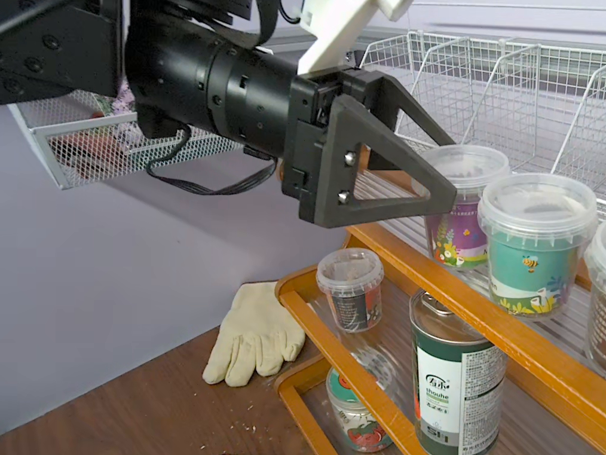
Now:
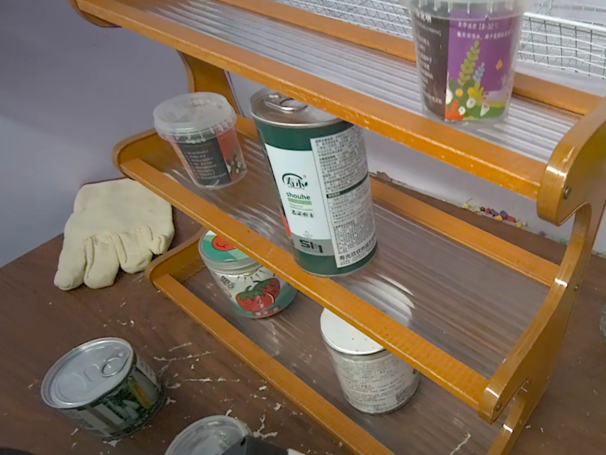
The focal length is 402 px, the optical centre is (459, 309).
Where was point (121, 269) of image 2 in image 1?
[255, 371]
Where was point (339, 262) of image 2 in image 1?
[461, 453]
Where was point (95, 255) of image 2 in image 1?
[239, 354]
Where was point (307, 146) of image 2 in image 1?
[458, 358]
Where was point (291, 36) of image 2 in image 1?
hidden
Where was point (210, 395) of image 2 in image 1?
out of view
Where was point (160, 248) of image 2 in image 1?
[290, 356]
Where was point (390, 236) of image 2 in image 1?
[515, 410]
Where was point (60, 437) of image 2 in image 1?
out of view
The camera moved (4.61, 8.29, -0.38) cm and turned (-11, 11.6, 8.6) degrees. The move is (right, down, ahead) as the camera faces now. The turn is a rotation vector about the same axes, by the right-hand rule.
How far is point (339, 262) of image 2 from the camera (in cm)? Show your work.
Same point in image 1: (461, 453)
Lens distortion: small, but non-square pixels can throw off triangulation
Depth ≈ 33.1 cm
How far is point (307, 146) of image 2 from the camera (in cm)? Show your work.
Same point in image 1: (458, 358)
Lens distortion: small, but non-square pixels can throw off triangulation
Depth ≈ 26.1 cm
